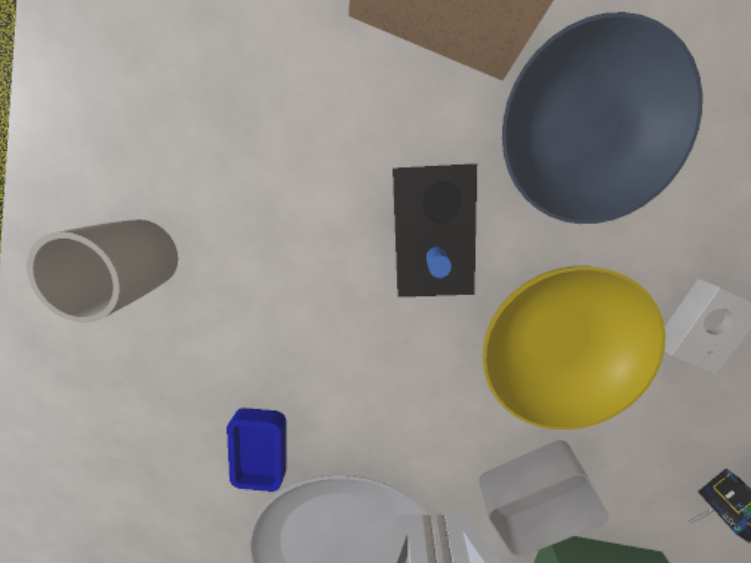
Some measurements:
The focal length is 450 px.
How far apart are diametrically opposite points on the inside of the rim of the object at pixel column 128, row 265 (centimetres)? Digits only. 6
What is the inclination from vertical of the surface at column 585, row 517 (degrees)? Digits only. 0
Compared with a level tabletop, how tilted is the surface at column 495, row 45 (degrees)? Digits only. 65
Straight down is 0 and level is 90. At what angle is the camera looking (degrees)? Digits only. 15
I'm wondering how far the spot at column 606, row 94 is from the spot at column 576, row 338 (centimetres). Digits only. 21
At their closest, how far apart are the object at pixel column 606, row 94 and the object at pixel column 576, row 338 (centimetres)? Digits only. 3
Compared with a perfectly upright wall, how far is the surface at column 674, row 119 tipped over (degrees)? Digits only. 37
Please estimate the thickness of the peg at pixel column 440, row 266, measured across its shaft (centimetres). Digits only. 2
